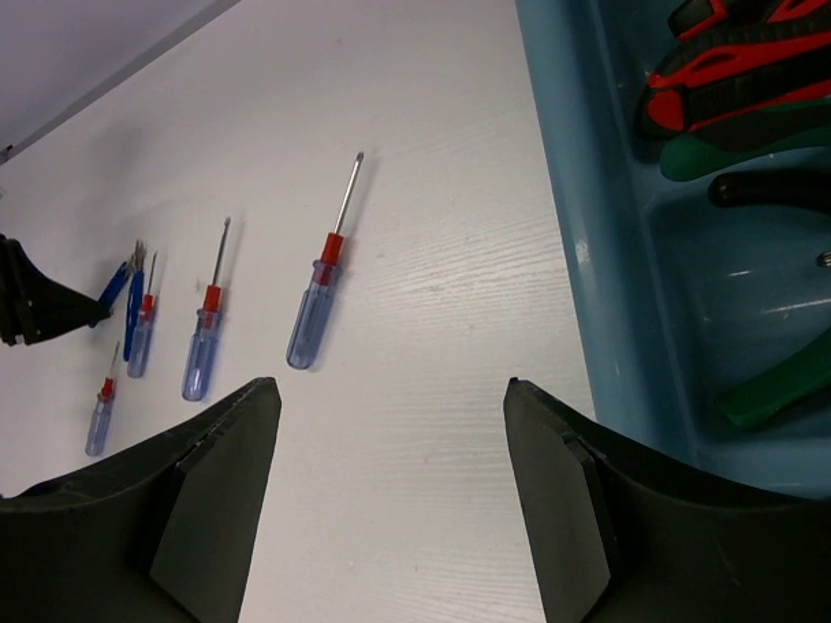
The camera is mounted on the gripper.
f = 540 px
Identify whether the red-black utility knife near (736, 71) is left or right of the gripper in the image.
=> right
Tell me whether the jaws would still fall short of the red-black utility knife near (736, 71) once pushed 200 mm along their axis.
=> no
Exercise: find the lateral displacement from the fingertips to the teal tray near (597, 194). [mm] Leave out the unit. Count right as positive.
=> +80
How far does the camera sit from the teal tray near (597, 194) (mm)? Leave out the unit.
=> 208
